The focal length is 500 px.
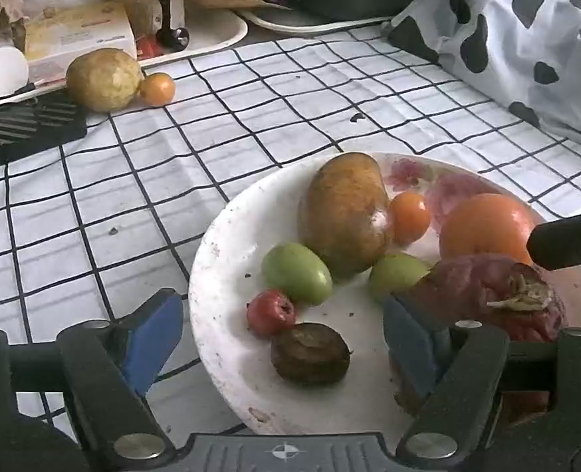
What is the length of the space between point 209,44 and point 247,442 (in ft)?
1.548

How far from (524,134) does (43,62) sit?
436 mm

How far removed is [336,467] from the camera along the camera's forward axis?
0.060 meters

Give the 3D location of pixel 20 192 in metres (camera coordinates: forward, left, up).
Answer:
(0.310, 0.190, 0.027)

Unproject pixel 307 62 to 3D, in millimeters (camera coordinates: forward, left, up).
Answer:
(456, -17, 166)

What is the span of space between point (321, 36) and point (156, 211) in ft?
0.999

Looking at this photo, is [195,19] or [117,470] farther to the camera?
[195,19]

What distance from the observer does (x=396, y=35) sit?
0.495m

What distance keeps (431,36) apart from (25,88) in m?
0.409

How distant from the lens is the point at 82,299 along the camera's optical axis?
25.1 cm

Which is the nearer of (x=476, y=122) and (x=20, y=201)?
(x=20, y=201)

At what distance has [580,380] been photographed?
72 mm

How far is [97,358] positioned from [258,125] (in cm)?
31.0

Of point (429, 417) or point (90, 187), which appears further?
point (90, 187)

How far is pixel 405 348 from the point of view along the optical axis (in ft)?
0.394

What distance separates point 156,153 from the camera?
0.347m

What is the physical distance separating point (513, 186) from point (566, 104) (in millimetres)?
139

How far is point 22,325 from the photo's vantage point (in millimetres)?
234

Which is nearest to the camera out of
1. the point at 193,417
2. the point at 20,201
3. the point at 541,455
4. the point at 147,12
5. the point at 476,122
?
the point at 541,455

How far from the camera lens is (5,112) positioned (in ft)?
1.177

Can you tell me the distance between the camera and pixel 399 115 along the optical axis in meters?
0.389

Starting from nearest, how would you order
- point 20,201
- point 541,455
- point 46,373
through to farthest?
point 541,455
point 46,373
point 20,201

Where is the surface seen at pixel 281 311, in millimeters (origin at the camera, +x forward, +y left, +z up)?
(224, 4, -34)
